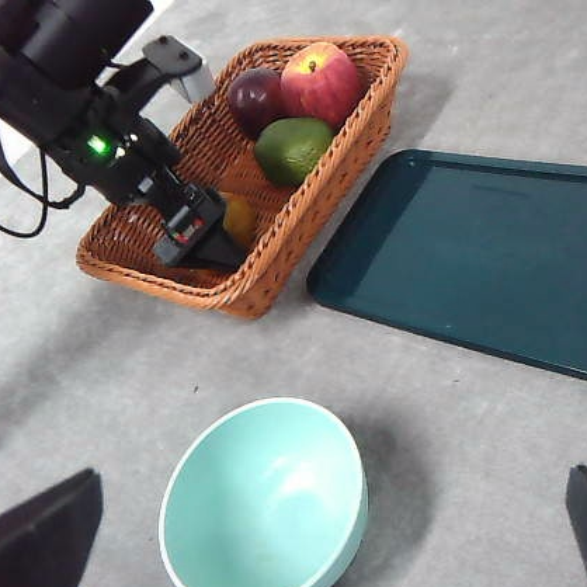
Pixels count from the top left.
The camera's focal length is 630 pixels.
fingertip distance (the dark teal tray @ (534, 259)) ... 34 centimeters
